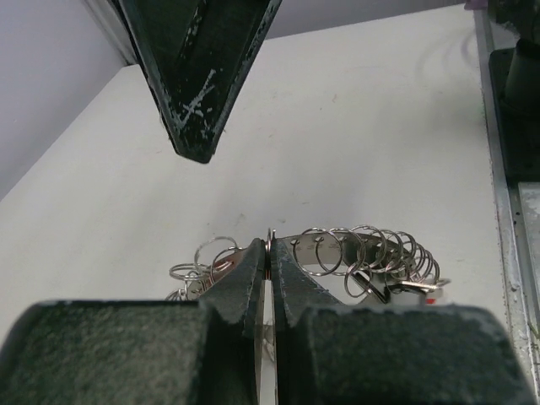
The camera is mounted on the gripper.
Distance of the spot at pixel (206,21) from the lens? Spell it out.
twelve centimetres

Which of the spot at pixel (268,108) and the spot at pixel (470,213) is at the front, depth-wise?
the spot at pixel (470,213)

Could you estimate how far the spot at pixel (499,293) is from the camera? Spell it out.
twenty-four centimetres

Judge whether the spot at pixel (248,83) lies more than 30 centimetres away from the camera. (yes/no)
yes

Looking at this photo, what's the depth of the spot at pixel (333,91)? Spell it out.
forty-five centimetres

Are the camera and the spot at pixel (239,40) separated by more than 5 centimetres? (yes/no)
yes

